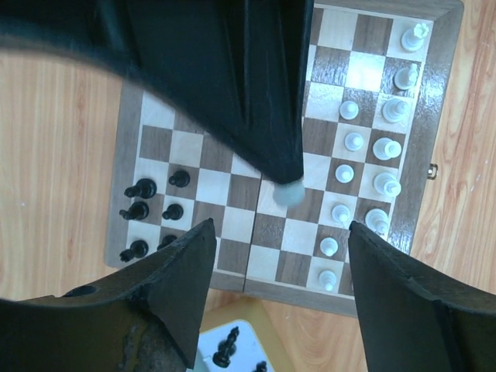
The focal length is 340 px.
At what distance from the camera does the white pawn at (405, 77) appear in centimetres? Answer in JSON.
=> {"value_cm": 27.3}
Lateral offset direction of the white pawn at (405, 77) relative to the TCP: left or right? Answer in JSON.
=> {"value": "right"}
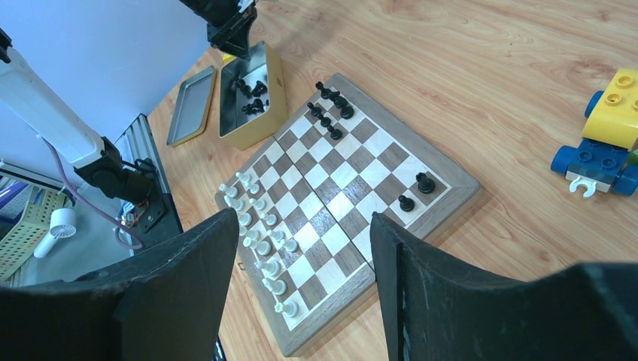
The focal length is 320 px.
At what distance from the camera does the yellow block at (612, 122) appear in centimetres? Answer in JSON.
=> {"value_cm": 24.0}
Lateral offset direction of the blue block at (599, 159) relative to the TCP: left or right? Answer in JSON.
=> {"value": "right"}
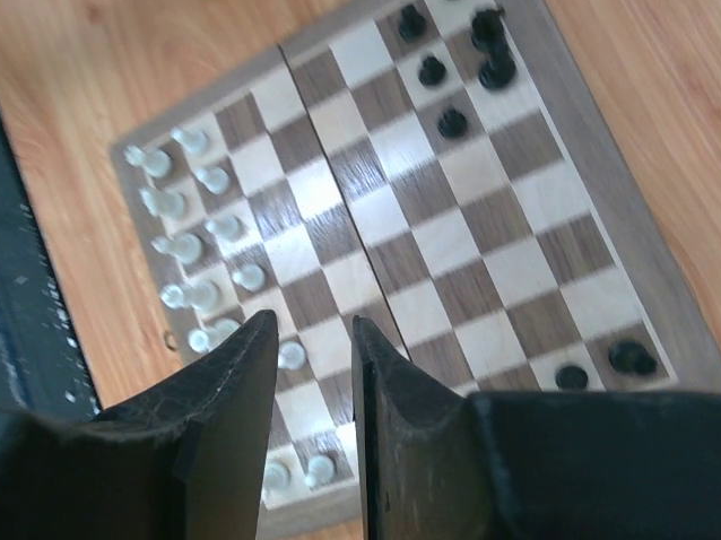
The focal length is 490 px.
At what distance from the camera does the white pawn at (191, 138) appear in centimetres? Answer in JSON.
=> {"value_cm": 31.3}
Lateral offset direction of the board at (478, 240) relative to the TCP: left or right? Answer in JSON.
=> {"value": "right"}
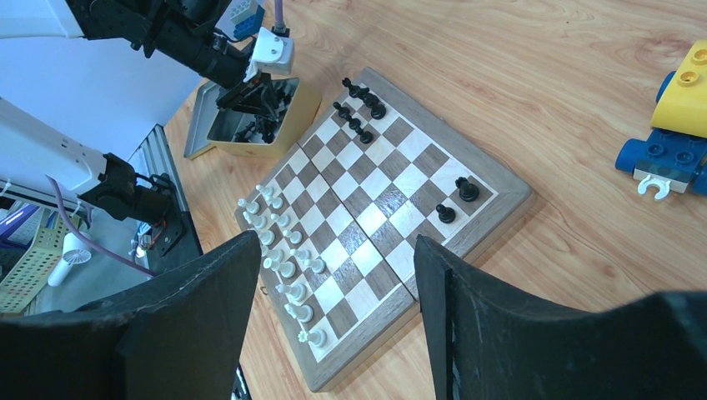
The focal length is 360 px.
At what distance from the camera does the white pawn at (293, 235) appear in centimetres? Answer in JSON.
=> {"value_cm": 44.0}
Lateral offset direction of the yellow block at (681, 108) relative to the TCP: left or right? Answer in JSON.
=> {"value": "right"}
